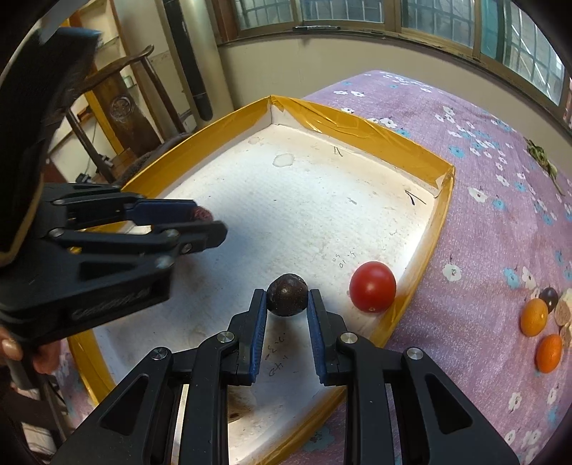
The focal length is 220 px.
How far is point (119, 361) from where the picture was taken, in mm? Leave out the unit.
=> 118
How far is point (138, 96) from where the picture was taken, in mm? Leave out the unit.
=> 1128
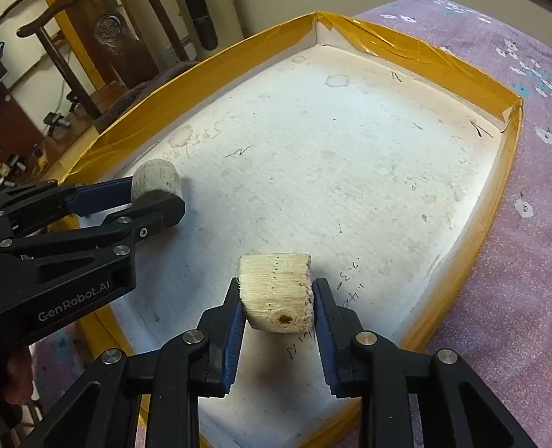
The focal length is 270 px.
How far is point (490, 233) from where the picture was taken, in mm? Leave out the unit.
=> 133
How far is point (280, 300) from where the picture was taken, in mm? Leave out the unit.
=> 100
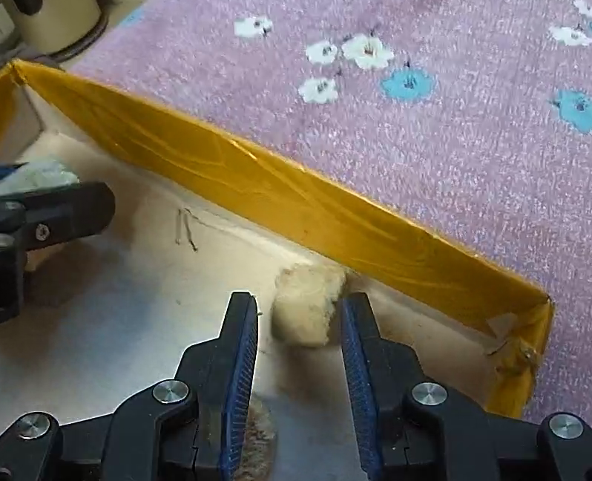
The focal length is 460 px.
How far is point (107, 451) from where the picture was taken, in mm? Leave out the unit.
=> 62
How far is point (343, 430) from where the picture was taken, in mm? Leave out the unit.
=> 128
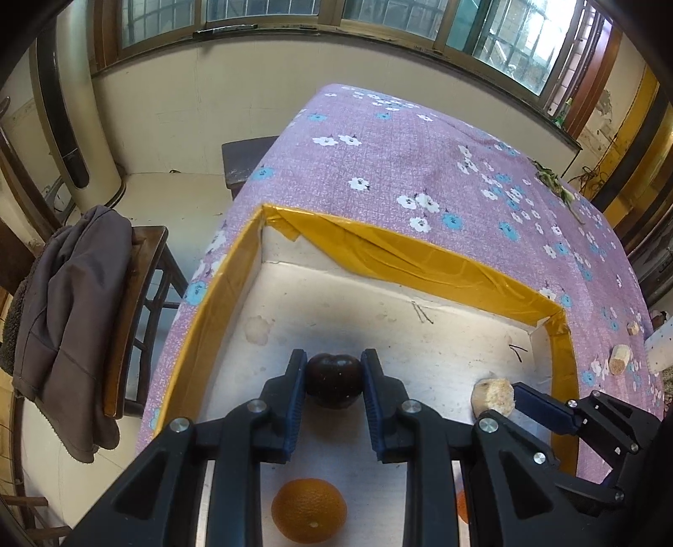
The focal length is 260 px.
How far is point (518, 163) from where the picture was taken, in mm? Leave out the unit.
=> 377
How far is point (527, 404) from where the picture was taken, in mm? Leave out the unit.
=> 117
